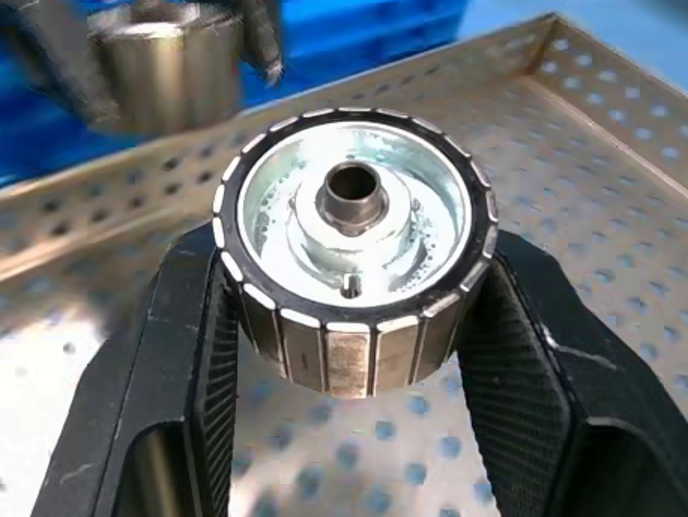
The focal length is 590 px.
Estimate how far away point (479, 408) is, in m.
0.081
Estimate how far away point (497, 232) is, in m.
0.074
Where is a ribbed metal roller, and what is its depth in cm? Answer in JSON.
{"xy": [355, 215], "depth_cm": 7.3}
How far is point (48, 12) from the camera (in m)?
0.100
